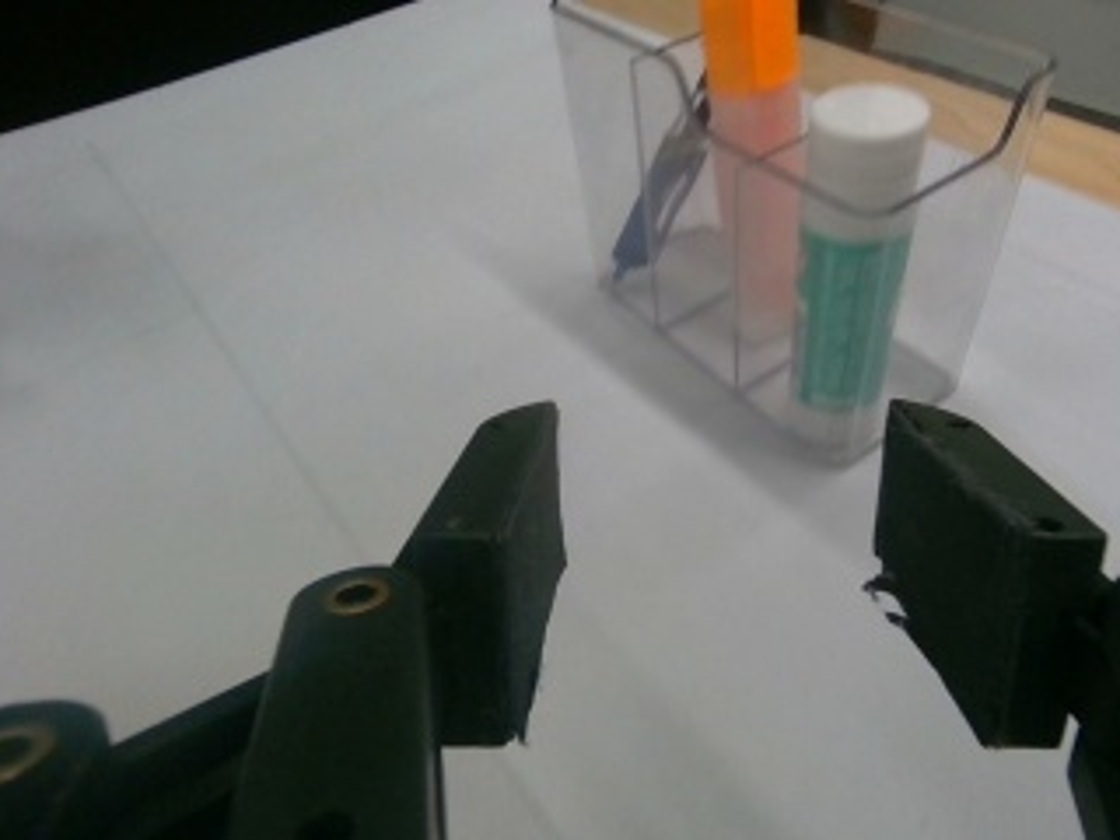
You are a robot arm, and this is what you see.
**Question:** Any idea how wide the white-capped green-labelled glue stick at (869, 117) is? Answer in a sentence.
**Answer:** I'd say 2.3 centimeters.

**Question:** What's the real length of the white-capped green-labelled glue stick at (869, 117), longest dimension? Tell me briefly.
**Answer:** 9.5 centimeters end to end.

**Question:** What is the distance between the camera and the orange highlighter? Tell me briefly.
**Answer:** Somewhere near 18.7 centimeters.

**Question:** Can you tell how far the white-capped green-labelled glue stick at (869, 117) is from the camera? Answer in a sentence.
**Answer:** Its depth is about 16.5 centimeters.

